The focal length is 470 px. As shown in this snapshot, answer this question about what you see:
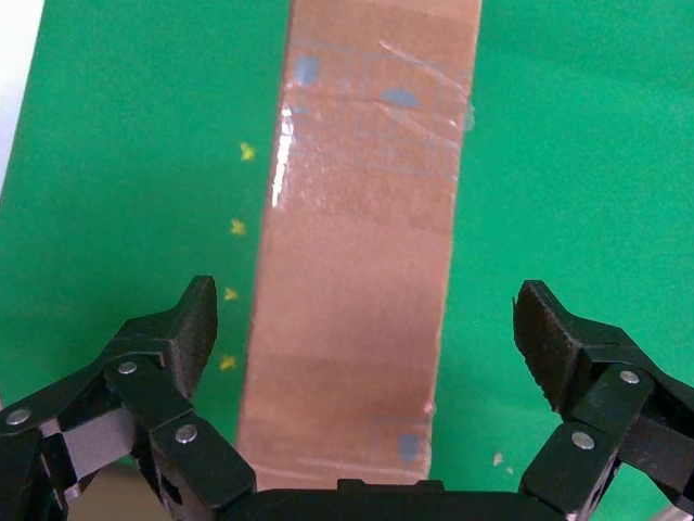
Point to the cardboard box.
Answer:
(360, 249)

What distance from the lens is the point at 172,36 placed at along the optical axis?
380mm

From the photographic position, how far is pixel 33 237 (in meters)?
0.375

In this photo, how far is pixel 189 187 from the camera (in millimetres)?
381

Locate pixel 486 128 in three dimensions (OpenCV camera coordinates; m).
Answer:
(0.114, -0.108, 0.391)

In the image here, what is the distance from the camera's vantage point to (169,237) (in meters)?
0.380

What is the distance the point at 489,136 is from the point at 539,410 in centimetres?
22.9

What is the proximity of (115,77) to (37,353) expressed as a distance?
0.231m

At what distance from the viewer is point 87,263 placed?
0.377m

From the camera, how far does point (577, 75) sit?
1.274 feet

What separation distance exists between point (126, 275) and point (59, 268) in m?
0.054

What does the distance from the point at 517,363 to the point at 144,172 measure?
1.121ft

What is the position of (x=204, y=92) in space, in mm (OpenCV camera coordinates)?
(-115, -135, 381)

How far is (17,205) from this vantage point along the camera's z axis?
1.232ft

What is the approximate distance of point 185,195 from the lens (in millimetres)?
381
